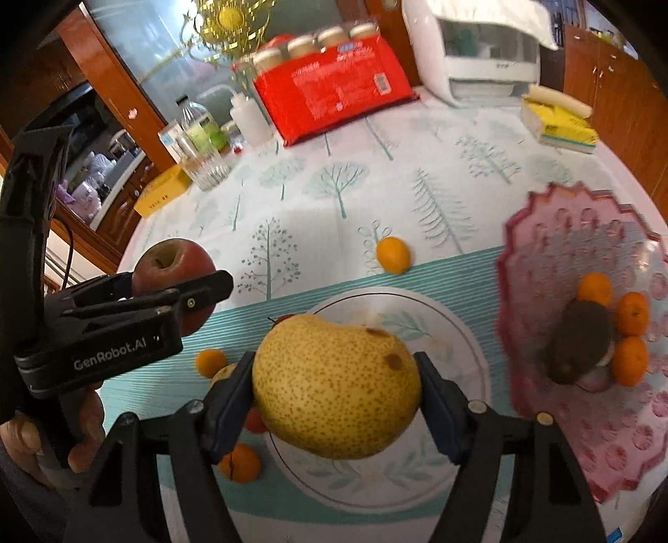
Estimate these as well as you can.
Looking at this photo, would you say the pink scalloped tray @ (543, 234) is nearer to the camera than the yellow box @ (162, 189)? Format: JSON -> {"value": true}
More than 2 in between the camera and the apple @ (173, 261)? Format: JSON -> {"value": true}
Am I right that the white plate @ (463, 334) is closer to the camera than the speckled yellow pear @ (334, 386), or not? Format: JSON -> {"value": false}
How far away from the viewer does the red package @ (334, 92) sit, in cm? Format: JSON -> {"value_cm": 35.8}
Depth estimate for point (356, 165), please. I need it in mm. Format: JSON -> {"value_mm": 342}
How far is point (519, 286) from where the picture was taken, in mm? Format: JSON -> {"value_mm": 149}
